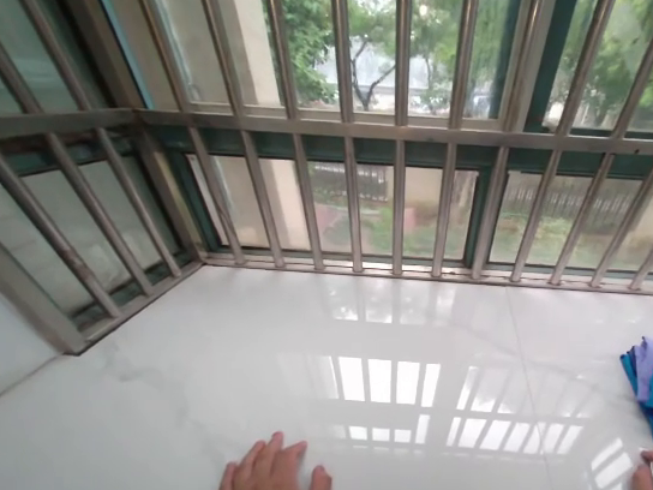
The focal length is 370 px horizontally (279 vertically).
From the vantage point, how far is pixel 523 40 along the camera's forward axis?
0.628 metres

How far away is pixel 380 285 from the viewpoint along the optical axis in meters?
0.979

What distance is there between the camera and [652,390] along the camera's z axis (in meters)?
0.418

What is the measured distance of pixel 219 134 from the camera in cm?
89.1

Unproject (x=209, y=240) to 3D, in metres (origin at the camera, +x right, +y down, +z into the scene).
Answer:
(-0.291, -0.004, 1.129)

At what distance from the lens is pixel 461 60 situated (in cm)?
65.6

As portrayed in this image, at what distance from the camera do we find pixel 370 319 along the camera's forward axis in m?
1.088

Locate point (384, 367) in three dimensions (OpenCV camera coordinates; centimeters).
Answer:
(20.0, 58.4, 127.2)

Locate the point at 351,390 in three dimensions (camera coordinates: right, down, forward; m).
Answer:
(0.087, 0.756, 1.400)

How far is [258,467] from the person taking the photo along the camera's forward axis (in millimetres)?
438

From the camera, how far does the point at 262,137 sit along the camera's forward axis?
89.6 cm

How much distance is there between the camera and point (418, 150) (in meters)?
0.808
